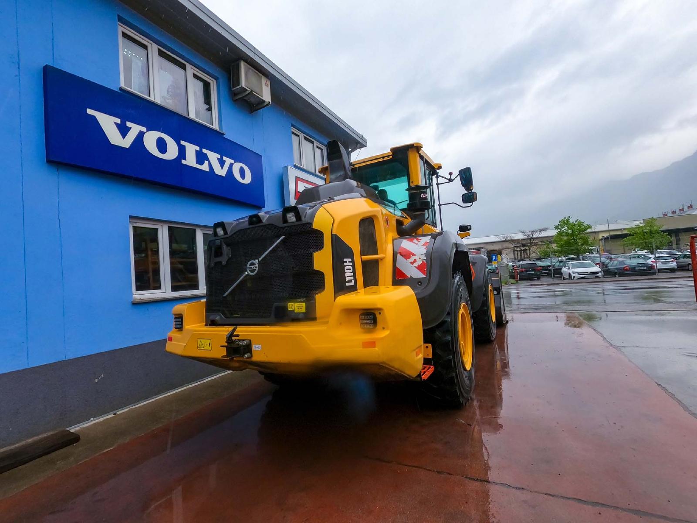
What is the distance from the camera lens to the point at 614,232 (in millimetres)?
60719

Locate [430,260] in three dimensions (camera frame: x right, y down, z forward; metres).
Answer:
(0.67, -0.01, 2.93)

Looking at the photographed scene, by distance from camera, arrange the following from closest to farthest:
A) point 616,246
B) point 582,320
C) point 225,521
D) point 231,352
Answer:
point 225,521 → point 231,352 → point 582,320 → point 616,246

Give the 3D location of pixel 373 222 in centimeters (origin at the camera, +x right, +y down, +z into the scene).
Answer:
(21, -33, 298)

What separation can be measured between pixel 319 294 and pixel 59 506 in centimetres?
218

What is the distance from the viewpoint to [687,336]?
524 centimetres

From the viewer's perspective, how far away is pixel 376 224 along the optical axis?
2996 millimetres

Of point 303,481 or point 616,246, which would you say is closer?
point 303,481

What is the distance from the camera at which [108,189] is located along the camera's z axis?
407 centimetres

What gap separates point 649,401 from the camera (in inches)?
124

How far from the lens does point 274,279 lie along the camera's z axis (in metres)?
2.65

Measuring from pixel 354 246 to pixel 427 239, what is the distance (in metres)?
0.83

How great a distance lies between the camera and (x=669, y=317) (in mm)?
6781

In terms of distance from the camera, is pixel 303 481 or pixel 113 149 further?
pixel 113 149

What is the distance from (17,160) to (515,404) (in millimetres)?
5201

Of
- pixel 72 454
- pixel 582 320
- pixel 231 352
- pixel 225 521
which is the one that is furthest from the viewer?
pixel 582 320

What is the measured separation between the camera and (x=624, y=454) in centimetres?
238

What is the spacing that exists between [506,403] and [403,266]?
1687mm

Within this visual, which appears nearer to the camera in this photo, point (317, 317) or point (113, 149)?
point (317, 317)

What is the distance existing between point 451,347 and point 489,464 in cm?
88

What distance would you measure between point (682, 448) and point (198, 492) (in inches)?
127

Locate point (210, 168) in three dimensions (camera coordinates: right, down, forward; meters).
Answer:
(-2.06, -1.38, 5.34)

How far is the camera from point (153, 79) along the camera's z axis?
4805 millimetres
